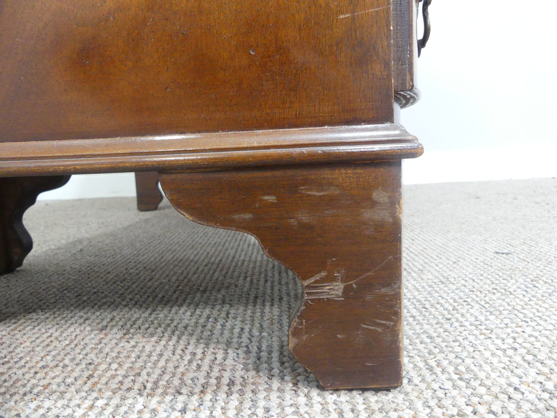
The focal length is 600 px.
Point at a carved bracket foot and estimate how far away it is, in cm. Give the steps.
Location: (321, 254)
Edge pixels: (254, 169), (401, 381)
Apparent span = sqrt((401 - 254)**2 + (381 - 169)**2) = 258 px
Real span ~ 17.0 cm
Depth = focal length * real span / apparent span = 600 * 17.0 / 258 = 39.5 cm
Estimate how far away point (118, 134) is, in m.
0.400
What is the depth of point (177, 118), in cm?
39.6
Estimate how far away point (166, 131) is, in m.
0.398
